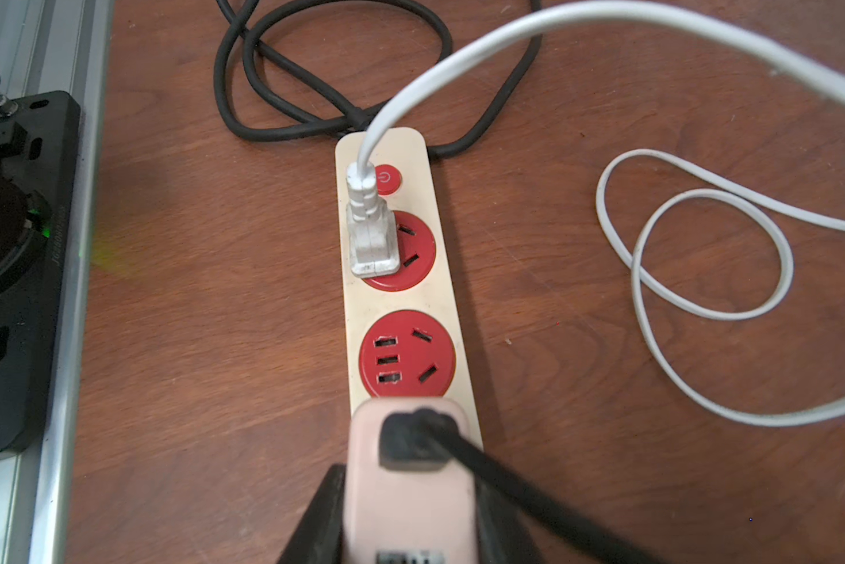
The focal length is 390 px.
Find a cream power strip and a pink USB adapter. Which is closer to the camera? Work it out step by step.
Cream power strip: pixel (449, 311), depth ~ 15.3 cm
Pink USB adapter: pixel (411, 518), depth ~ 7.3 cm
Depths: 7.3 < 15.3
Answer: pink USB adapter
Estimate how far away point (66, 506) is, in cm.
15.2
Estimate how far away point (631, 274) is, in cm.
18.4
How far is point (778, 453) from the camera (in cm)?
15.4
